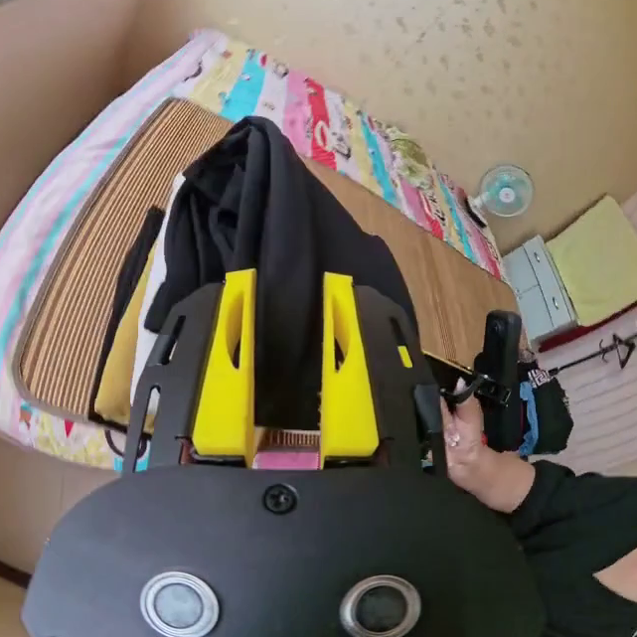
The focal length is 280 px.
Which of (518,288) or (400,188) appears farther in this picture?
(518,288)

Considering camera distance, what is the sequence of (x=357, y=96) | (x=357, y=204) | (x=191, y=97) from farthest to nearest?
(x=357, y=96) > (x=357, y=204) > (x=191, y=97)

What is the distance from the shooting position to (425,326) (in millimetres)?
833

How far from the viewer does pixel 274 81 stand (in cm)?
83.1

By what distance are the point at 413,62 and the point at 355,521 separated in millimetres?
1636

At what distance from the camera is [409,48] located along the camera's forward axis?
2.940 ft

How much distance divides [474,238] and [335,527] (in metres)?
1.736

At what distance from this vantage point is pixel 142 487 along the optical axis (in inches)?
1.86

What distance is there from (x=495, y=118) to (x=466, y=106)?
231 millimetres

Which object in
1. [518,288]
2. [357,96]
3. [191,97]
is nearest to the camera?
[191,97]

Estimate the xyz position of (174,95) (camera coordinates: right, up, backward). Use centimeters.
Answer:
(-38.3, 59.1, -53.2)

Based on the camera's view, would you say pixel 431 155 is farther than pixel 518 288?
No

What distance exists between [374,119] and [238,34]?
2.665 feet

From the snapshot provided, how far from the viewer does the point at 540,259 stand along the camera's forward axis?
6.623 ft

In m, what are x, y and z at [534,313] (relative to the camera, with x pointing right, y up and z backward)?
(1.865, -0.019, -2.034)

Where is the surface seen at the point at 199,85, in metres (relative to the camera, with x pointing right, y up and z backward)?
(-0.348, 0.685, -0.596)

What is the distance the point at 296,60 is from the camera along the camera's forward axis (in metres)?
0.933

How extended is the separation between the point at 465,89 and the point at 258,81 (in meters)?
1.132

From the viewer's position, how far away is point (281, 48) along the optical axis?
0.872 m

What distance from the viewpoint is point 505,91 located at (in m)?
1.039

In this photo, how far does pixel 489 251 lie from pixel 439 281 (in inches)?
33.24

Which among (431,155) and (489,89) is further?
(431,155)

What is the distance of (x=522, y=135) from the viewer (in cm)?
127.6
